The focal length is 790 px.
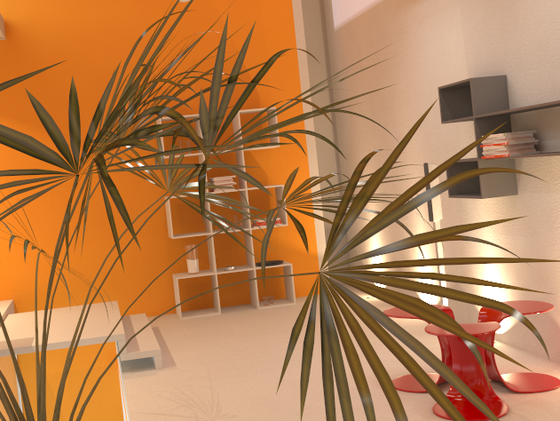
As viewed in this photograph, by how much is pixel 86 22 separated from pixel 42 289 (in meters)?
2.75

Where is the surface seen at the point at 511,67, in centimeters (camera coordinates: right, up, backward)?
(149, 93, -519)

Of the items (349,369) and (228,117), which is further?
(349,369)

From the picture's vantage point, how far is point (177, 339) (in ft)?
22.4

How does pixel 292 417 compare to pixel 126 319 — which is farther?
pixel 126 319

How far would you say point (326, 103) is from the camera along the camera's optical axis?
8965mm

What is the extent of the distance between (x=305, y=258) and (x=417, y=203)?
250 inches

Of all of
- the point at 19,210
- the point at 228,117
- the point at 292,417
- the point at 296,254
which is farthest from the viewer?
the point at 296,254

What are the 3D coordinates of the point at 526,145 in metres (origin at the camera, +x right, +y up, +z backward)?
(1.50, 0.40, -4.95)

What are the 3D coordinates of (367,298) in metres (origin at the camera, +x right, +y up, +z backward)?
(0.87, -0.88, -7.98)

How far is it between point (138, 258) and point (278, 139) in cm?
188

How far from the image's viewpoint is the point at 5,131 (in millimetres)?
1638

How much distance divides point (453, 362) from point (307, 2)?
5405mm

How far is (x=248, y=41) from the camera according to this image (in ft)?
6.68

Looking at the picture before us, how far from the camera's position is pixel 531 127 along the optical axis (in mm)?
5062

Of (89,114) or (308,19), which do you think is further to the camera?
(308,19)

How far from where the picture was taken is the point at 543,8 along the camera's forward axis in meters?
4.78

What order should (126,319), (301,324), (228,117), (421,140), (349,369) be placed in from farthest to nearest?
(126,319)
(421,140)
(349,369)
(228,117)
(301,324)

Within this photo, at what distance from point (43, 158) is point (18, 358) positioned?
6358mm

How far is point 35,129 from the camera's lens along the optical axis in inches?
305

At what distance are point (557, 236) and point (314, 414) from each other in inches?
72.3

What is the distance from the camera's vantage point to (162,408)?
15.9 ft

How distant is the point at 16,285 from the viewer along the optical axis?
775cm
